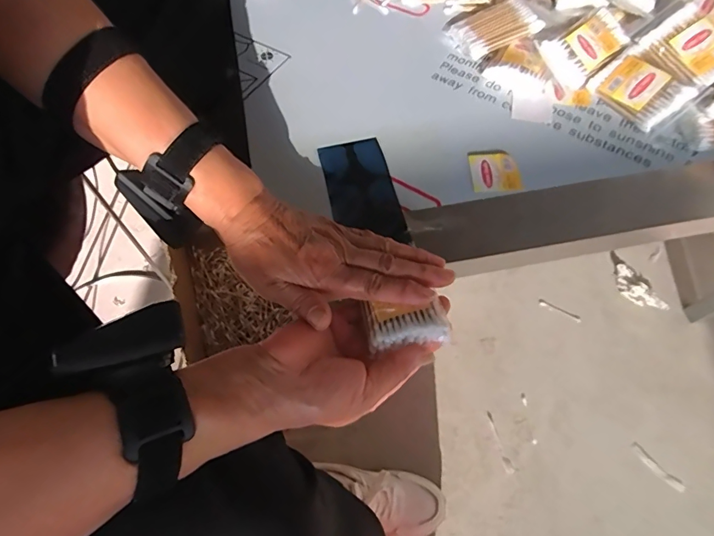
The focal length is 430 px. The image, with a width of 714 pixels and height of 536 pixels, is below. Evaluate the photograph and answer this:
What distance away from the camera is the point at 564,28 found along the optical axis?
0.453m

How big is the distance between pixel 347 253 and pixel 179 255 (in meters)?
0.632

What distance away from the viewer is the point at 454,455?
71.9 cm

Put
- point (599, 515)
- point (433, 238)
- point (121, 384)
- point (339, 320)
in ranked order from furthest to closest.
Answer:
point (599, 515)
point (433, 238)
point (339, 320)
point (121, 384)

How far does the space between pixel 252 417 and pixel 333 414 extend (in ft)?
0.161

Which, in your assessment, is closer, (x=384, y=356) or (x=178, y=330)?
(x=178, y=330)

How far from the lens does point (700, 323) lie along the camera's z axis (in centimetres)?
83.6

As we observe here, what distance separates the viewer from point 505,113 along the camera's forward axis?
44.2 cm

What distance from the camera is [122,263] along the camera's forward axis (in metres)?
0.843

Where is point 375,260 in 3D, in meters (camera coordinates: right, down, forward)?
(0.012, -0.005, 0.317)

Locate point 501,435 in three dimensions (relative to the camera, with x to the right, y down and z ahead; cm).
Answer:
(23.8, 27.9, 73.7)

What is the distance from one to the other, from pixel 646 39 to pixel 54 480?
577mm

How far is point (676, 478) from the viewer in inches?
28.22

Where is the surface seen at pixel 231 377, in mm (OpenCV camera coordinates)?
(-76, 66, 253)

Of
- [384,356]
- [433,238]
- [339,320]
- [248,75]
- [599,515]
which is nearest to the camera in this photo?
[384,356]

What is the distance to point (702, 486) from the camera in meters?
0.716

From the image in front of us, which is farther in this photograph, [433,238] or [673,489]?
[673,489]

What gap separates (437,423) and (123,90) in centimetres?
67.0

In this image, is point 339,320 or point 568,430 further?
point 568,430

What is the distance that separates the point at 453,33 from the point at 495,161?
0.577ft

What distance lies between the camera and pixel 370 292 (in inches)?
12.10

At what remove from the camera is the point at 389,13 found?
516 millimetres

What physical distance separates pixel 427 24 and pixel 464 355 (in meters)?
0.533
